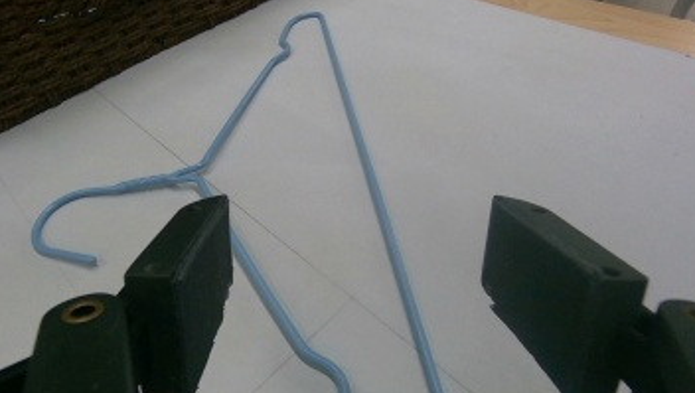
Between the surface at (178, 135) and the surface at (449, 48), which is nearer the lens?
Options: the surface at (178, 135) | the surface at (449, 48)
the surface at (178, 135)
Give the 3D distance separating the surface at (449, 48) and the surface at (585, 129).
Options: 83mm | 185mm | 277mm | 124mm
124mm
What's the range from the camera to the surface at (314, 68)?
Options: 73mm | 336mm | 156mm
336mm
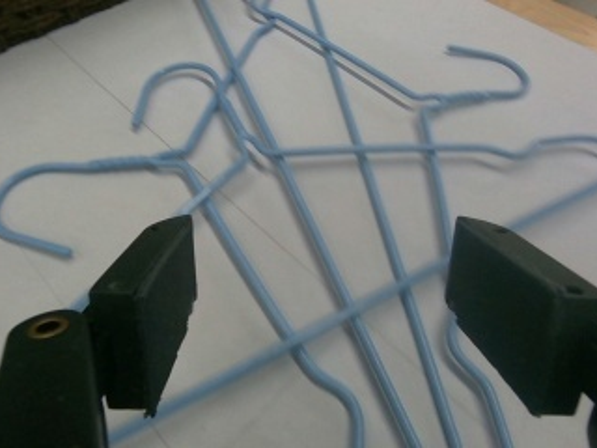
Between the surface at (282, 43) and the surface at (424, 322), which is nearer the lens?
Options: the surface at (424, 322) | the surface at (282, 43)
the surface at (424, 322)
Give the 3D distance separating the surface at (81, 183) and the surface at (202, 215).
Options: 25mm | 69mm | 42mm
69mm
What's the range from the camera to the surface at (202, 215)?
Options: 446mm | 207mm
207mm
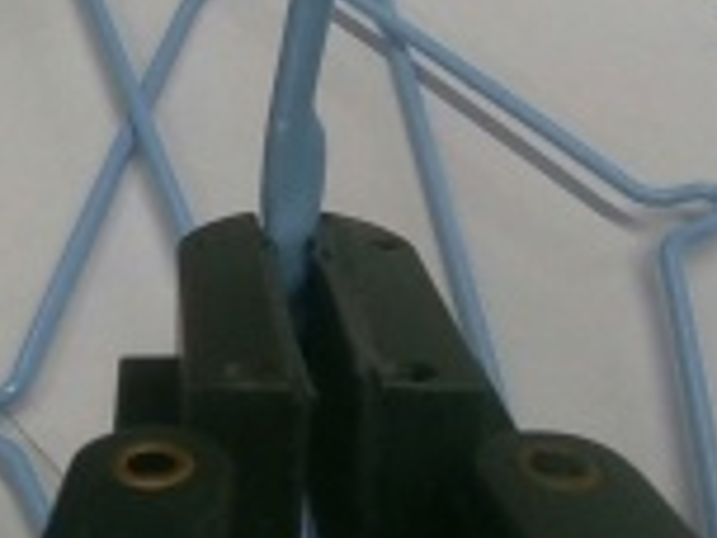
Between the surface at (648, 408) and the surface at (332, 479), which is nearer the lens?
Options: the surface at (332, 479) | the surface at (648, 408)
the surface at (332, 479)
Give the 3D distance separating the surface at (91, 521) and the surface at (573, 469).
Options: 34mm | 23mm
34mm
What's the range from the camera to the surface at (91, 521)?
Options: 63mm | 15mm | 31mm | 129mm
63mm
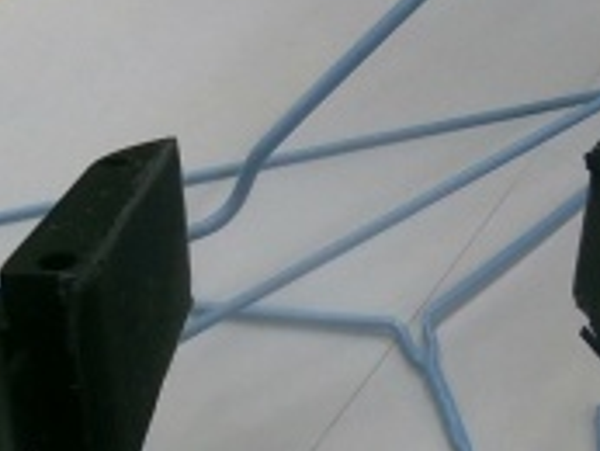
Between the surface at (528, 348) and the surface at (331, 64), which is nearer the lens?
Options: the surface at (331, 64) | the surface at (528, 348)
the surface at (528, 348)
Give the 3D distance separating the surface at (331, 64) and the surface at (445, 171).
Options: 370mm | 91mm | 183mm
91mm
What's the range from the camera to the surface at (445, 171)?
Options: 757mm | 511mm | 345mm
345mm
